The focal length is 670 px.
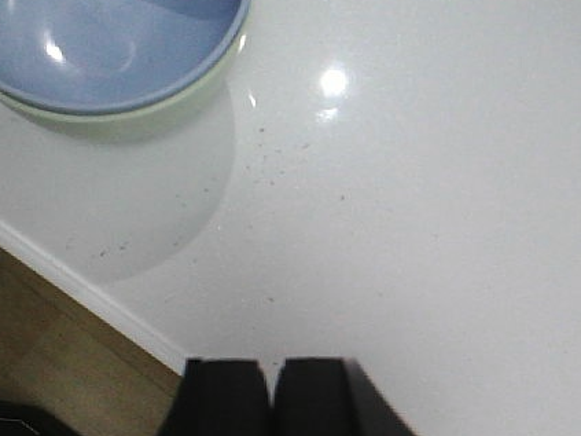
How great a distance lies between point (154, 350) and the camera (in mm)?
295

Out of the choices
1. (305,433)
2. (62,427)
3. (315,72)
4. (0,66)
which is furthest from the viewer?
(62,427)

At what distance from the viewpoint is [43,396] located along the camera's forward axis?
1076 mm

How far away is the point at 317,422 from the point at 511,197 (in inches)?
10.41

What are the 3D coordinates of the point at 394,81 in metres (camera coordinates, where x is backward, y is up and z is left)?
(-0.353, 0.070, -0.054)

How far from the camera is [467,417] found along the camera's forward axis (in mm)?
293

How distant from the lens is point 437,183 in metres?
0.333

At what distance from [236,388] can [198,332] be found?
20.6cm

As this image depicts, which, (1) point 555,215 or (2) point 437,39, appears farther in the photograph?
(2) point 437,39

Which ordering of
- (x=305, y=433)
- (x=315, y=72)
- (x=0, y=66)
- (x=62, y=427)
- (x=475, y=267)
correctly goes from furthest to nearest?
1. (x=62, y=427)
2. (x=315, y=72)
3. (x=475, y=267)
4. (x=0, y=66)
5. (x=305, y=433)

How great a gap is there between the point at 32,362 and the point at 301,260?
3.015ft

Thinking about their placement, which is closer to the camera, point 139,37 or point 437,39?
point 139,37

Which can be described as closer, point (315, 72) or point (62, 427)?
point (315, 72)

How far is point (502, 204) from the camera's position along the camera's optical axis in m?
0.331

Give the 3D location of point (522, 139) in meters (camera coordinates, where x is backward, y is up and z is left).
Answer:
(-0.344, 0.039, -0.115)

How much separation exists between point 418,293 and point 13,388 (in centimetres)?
95.4

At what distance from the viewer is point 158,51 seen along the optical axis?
13.04 inches

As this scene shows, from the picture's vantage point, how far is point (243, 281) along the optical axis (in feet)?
1.011

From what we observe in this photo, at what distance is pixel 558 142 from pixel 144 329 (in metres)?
0.221

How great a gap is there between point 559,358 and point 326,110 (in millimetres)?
158

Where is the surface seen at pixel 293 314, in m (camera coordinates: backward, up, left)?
(-0.304, -0.043, -0.001)

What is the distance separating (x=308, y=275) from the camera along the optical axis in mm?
311

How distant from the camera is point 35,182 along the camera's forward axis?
0.320 meters
